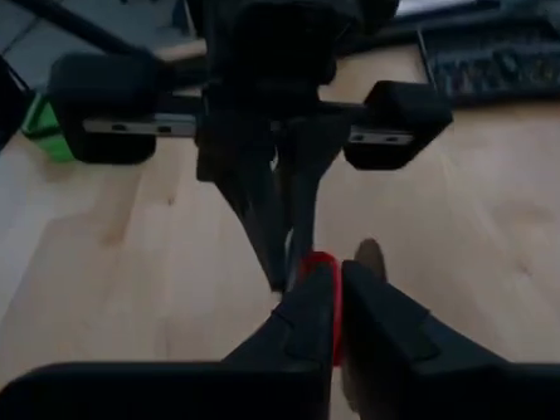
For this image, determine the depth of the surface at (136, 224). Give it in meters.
0.385 m
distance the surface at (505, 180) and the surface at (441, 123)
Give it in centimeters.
17.1 cm
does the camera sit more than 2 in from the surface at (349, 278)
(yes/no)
yes
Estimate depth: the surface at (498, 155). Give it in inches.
14.4 in
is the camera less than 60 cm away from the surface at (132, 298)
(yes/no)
yes
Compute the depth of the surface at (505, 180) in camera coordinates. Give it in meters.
0.341 m
